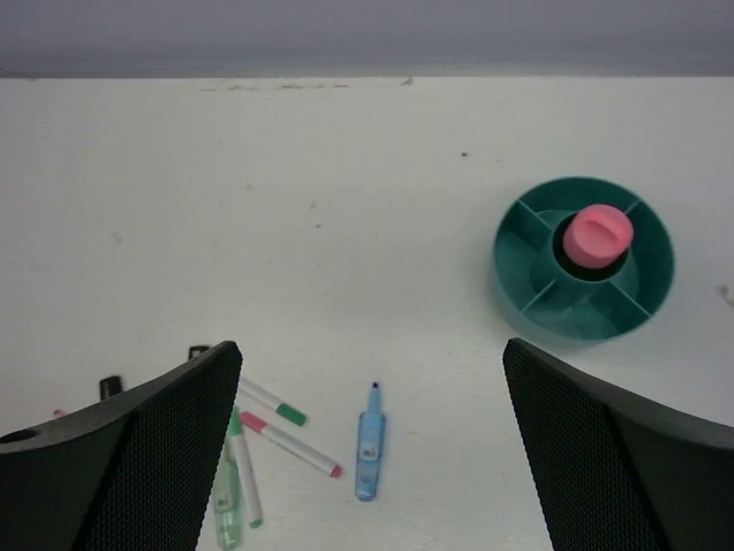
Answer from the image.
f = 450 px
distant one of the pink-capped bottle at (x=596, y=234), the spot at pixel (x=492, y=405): The spot at pixel (x=492, y=405)
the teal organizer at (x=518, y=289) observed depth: 421mm
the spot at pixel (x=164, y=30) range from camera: 571mm
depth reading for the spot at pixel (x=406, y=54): 566mm
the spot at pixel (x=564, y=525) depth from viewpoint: 102mm
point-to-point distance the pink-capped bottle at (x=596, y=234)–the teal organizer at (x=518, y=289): 107mm
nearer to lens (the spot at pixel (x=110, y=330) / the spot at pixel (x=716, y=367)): The spot at pixel (x=716, y=367)
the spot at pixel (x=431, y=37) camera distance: 537mm
